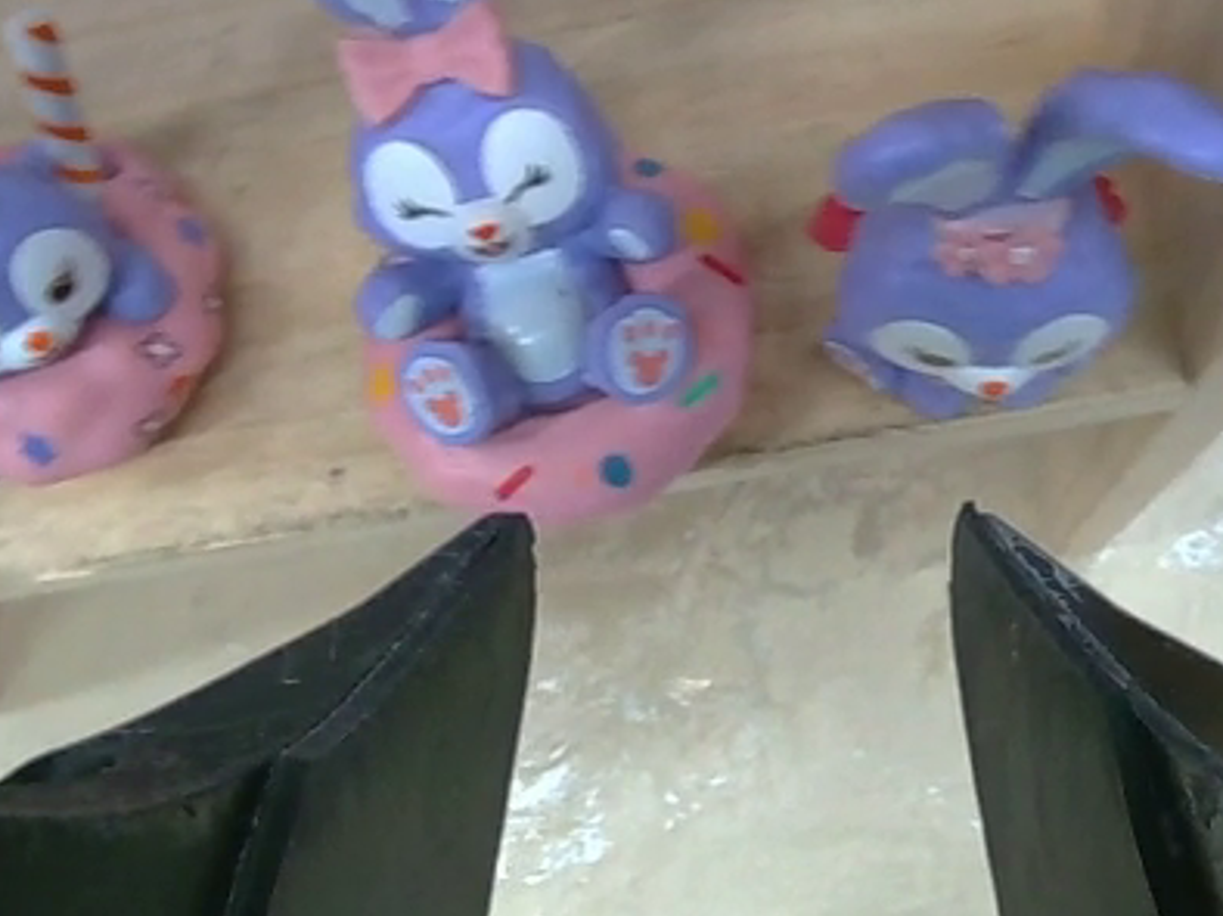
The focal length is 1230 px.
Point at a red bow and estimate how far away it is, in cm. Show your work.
Pixel: (389, 72)
Edge pixels: (349, 88), (507, 43)
Size in the image = sqrt((507 - 349)^2 + (88 - 43)^2) = 164 px
Physical size ≈ 2.1 cm
Distance from the camera = focal length * physical size / size in the image = 1230 * 2.1 / 164 = 15.8 cm
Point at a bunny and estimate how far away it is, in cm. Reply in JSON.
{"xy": [491, 197], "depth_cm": 16.4}
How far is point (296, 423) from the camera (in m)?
0.204
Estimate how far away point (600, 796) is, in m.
0.389
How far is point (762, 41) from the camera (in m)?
0.210
